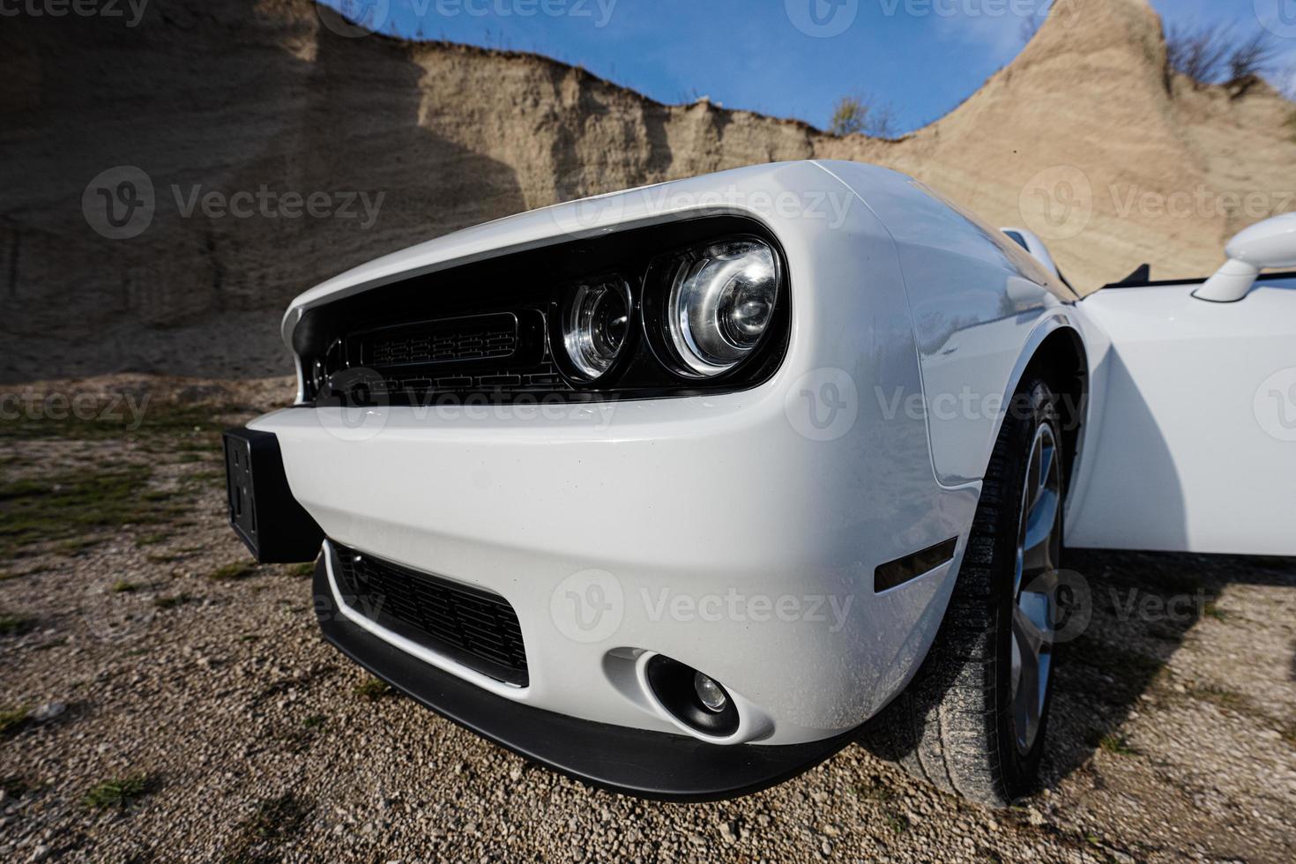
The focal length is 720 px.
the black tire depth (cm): 115.2
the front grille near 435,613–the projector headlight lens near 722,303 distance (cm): 78.2
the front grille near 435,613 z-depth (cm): 132.8
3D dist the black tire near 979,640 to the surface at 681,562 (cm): 57.5
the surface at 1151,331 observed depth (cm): 185.9
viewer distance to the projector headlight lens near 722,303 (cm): 99.0
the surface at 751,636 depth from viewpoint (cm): 93.2
